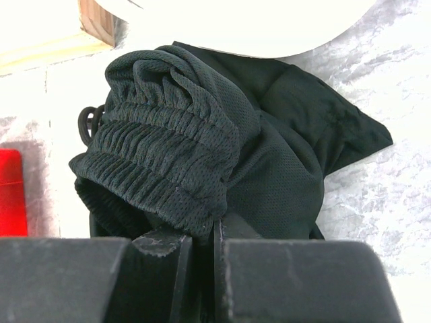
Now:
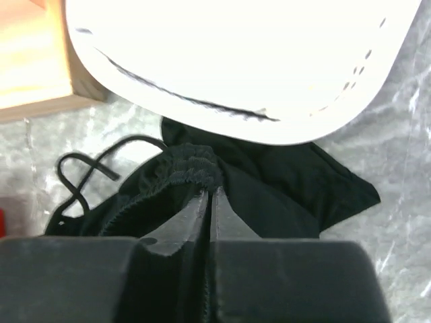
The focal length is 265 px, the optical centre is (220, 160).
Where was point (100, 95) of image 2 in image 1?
[110, 38]
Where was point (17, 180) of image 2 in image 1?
[35, 125]
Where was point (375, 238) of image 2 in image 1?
[384, 188]
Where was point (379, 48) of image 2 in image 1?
out of view
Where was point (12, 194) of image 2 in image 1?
[30, 139]
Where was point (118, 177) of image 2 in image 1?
hidden
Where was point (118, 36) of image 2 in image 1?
out of view
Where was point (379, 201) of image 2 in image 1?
[391, 143]
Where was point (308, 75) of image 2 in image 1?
out of view
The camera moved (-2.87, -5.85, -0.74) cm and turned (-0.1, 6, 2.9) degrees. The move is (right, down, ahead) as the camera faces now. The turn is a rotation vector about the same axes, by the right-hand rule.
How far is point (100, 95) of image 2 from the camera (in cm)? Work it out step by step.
Match in image 1: (110, 38)
Lens distortion: small
Corrected for the turn = (110, 38) rotated by (0.1, -6, -2.9) degrees = (69, 38)
Shift in y = 38 - 95 = -57 px
Pixels from centre = 38 - 160 = -122 px
Depth = (focal length · move down - pixels from centre · move ahead) / shift = (265 · (-5.85) - (-122) · (-0.74)) / (-57) = (-1550.25 - 90.28) / (-57) = -1640.53 / (-57) = 28.8 cm
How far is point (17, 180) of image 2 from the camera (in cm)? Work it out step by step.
Match in image 1: (35, 125)
Lens distortion: small
Corrected for the turn = (35, 125) rotated by (0.1, -6, -2.9) degrees = (-11, 132)
Shift in y = 132 - 180 = -48 px
Pixels from centre = 132 - 160 = -28 px
Depth = (focal length · move down - pixels from centre · move ahead) / shift = (265 · (-5.85) - (-28) · (-0.74)) / (-48) = (-1550.25 - 20.72) / (-48) = -1570.97 / (-48) = 32.7 cm
